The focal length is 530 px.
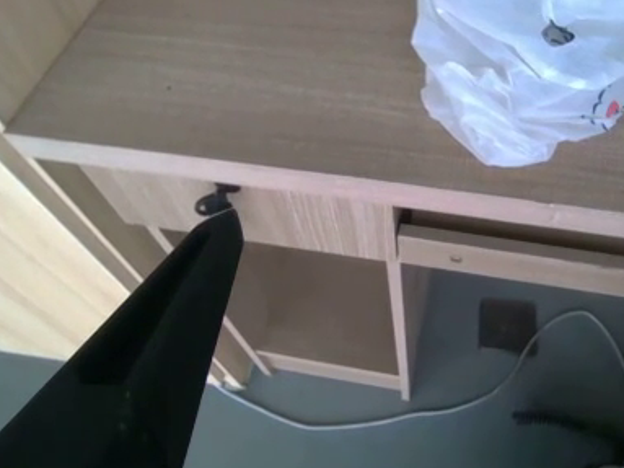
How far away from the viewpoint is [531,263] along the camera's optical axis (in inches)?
18.01

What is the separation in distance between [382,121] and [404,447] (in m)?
0.723

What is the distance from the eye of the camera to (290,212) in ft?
1.597

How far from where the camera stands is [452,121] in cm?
38.4

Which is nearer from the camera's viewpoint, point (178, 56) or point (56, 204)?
point (178, 56)

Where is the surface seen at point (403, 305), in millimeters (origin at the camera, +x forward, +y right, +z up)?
(636, 114, -89)

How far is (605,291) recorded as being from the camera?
47.8 cm

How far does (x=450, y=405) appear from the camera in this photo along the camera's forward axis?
960 millimetres

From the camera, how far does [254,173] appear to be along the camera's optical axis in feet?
1.384

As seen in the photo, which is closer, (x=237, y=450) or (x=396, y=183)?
(x=396, y=183)

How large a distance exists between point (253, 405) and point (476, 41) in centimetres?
86.3

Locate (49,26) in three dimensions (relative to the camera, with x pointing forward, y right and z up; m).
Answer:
(0.505, -0.227, 0.182)

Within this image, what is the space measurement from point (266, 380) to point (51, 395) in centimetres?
101.8

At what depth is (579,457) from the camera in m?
0.871

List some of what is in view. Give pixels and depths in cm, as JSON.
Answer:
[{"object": "bag", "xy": [541, 43], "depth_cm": 32.0}]

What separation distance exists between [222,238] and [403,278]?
1.608 ft

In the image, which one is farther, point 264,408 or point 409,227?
point 264,408

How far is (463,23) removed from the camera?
0.357 metres
